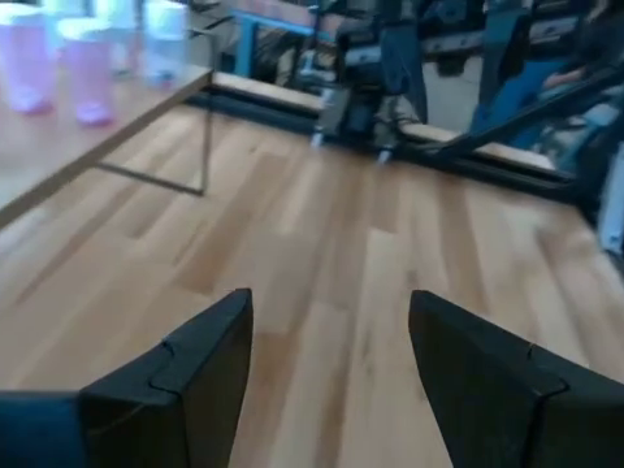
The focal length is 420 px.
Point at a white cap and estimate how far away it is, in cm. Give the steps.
Position in the image: (172, 31)
Endpoints: (144, 20), (186, 20)
Span in pixels = 186 - 144 = 42 px
Physical span ~ 3.4 cm
Distance from the camera = focal length * physical span / span in pixels = 420 * 3.4 / 42 = 34.0 cm
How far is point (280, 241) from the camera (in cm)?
44.9
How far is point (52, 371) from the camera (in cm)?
29.4
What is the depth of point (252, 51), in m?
1.63
